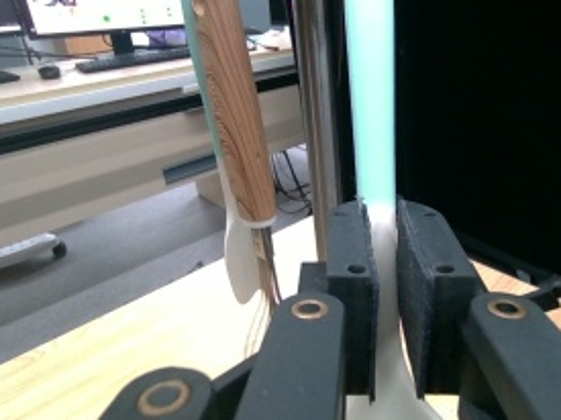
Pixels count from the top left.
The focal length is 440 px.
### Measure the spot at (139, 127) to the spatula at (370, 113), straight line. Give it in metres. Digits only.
1.52

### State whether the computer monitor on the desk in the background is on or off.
It is on.

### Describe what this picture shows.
A black gripper holds a mint-green and white utensil upright over a light wooden surface, with a wooden-handled utensil hanging nearby and an office desk with a monitor and keyboard in the background.

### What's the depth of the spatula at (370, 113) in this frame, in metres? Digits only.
0.10

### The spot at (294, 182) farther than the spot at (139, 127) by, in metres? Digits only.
0.57

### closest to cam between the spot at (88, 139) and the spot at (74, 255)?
spot at (88, 139)

